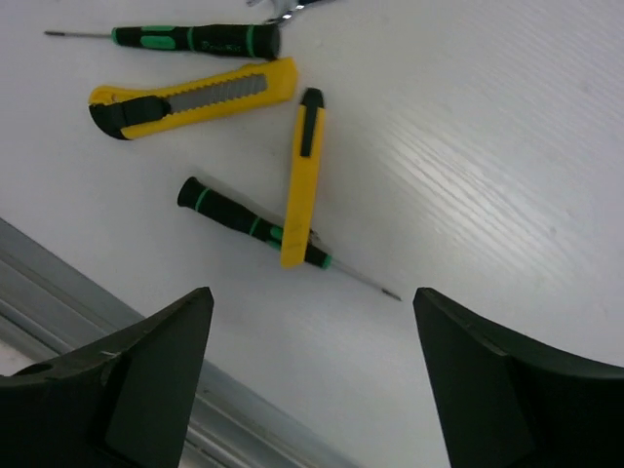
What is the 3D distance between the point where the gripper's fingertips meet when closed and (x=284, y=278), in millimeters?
96

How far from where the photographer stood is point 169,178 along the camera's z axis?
0.786 feet

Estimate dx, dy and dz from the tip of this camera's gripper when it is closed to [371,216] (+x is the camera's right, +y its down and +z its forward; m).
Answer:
(0.035, -0.035, 0.080)

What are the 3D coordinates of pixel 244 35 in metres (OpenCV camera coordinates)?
(-0.039, -0.107, 0.203)

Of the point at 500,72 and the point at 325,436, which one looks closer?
the point at 500,72

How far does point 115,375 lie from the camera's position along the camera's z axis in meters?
0.08

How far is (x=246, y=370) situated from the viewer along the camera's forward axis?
26.0cm

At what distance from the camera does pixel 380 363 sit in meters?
0.25

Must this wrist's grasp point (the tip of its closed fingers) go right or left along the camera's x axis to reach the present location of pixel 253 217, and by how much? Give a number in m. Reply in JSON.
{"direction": "left", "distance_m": 0.035}

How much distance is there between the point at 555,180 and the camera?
21.2cm

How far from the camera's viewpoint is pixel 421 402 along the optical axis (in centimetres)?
24.8

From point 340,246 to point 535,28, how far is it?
0.515ft

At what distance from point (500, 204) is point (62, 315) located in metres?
0.31

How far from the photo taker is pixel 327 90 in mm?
218

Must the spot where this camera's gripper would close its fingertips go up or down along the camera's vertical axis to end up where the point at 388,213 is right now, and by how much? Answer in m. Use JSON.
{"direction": "up", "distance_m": 0.037}

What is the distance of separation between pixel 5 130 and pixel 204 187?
0.473 ft

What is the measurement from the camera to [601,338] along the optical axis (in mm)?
226

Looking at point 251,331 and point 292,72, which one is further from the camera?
point 251,331

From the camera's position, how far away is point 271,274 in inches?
9.59

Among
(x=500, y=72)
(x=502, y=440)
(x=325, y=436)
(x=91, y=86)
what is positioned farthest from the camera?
(x=325, y=436)

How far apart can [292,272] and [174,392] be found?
135mm

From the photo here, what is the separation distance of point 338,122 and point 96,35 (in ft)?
0.51

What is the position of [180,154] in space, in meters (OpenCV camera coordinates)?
(-0.084, -0.051, 0.235)

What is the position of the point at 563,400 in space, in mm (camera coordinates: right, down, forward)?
(39, 26, 60)

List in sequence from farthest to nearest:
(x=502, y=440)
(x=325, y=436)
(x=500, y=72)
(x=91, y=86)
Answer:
(x=325, y=436), (x=91, y=86), (x=500, y=72), (x=502, y=440)

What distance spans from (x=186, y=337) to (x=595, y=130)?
0.23 metres

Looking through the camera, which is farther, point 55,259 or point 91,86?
point 55,259
